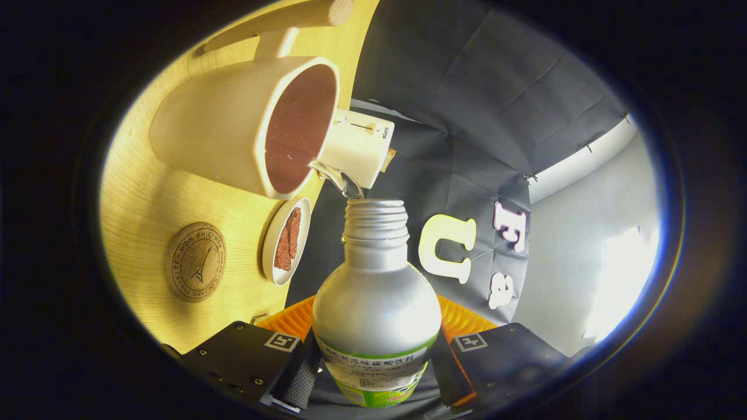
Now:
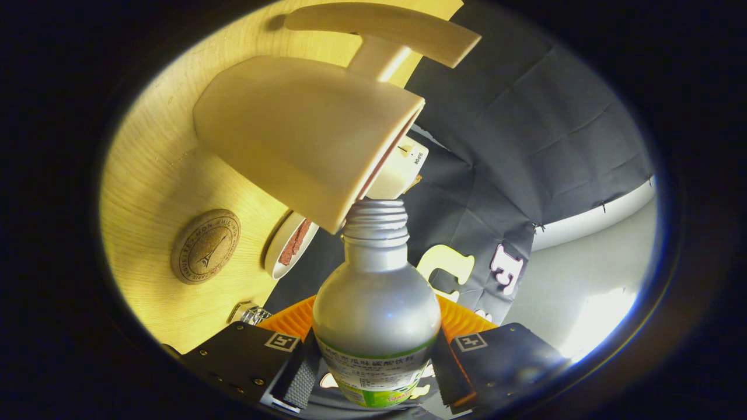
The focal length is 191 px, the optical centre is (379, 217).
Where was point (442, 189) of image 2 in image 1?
[423, 160]
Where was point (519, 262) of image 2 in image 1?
[522, 216]
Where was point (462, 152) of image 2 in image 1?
[433, 121]
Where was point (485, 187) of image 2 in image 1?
[465, 150]
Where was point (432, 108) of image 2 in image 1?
[391, 86]
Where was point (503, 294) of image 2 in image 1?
[515, 251]
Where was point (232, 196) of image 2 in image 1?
[205, 208]
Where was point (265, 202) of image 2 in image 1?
[241, 208]
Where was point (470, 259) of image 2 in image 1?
[471, 222]
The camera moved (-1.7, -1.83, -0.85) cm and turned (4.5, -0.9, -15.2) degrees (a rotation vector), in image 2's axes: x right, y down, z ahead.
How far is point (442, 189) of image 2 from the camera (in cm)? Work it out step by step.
In image 1: (423, 160)
Lens distortion: too large to triangulate
Estimated depth ~ 87.2 cm
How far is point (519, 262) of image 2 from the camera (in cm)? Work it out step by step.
In image 1: (522, 216)
Lens distortion: too large to triangulate
Estimated depth ~ 100.5 cm
